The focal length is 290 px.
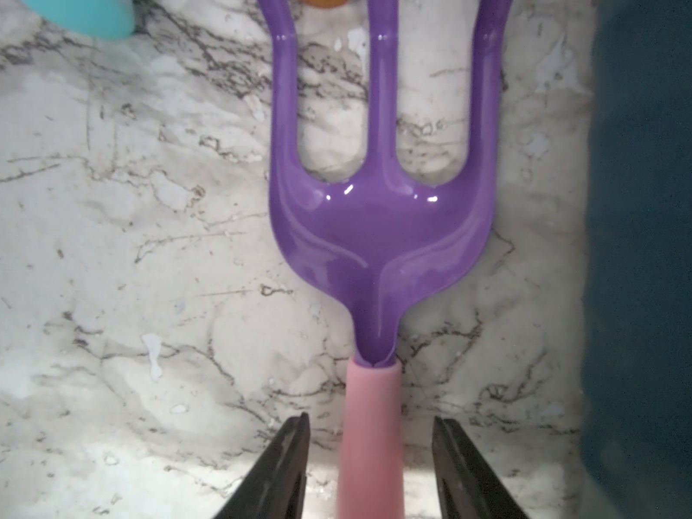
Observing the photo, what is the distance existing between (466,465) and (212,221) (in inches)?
3.95

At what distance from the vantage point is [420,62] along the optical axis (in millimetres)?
92

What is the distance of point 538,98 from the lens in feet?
0.289

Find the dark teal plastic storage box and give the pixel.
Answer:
[690, 269]

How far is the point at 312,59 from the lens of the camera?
96 millimetres

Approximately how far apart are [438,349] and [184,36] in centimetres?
12.8

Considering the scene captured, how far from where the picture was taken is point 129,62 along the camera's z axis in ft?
0.337

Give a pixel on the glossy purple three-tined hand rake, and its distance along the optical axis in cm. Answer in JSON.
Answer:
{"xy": [381, 225], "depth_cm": 9.0}

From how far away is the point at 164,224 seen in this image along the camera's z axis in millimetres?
105

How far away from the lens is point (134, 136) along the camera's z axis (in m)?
0.104

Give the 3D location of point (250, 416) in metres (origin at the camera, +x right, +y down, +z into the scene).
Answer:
(-0.034, 0.053, 0.107)

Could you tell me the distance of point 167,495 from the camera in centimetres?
11.3

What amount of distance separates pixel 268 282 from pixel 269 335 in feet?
0.057

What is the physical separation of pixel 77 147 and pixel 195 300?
0.062 meters

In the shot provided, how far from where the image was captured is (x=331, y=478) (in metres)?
0.105

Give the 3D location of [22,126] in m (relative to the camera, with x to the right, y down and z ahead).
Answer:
(-0.109, -0.042, 0.108)
